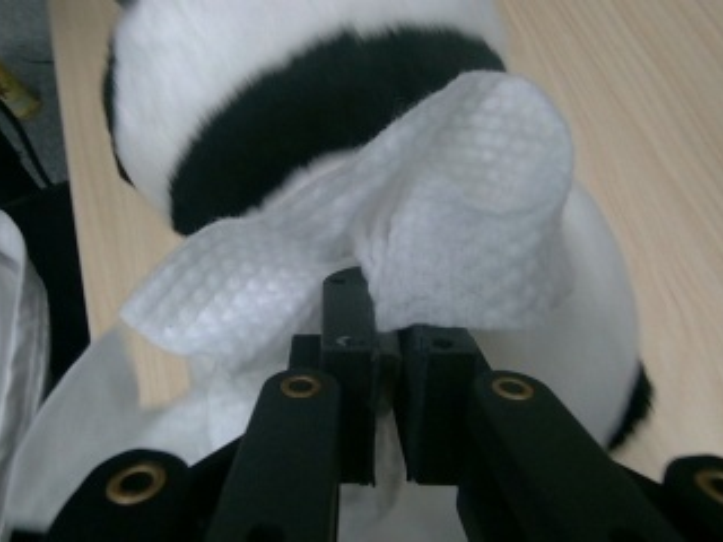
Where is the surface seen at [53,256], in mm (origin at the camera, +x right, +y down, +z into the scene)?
(-232, -11, 351)

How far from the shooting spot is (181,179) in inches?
5.98

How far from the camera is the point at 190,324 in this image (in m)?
0.108

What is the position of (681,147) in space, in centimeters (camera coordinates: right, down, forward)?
(15.5, -6.0, 25.0)

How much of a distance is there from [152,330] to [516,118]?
91mm

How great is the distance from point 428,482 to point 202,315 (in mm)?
60

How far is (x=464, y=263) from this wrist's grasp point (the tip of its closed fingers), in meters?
0.027

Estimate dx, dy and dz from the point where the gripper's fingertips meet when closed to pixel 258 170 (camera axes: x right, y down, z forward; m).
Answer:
(-0.031, -0.038, 0.031)

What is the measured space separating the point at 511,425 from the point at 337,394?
2.3 centimetres

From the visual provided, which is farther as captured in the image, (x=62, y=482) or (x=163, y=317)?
(x=62, y=482)

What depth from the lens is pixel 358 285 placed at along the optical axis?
0.098 metres

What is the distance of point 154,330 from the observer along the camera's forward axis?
10.8cm

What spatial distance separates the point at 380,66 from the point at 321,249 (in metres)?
0.063

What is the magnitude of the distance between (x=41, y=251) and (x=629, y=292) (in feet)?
1.253

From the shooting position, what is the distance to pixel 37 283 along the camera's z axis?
0.311 meters

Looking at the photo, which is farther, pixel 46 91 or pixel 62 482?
pixel 46 91

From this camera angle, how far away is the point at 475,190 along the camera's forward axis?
10.3 centimetres

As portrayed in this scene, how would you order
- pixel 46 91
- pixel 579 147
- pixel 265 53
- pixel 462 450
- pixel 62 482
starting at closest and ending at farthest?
1. pixel 462 450
2. pixel 265 53
3. pixel 62 482
4. pixel 579 147
5. pixel 46 91

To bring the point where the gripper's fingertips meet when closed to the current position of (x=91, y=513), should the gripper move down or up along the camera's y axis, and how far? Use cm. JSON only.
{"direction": "down", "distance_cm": 1.7}

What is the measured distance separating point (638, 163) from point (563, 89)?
0.055m

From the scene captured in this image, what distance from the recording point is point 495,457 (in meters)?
0.062

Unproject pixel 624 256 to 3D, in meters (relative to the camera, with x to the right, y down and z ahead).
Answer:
(0.119, -0.007, 0.232)

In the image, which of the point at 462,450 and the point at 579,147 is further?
the point at 579,147

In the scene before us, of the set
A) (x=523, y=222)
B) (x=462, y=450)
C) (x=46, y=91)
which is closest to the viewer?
(x=462, y=450)

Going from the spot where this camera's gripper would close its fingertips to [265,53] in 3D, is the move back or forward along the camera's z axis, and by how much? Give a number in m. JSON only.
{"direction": "forward", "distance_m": 0.025}

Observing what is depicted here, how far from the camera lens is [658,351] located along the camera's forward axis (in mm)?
217

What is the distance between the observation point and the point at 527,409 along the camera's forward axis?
0.222 ft
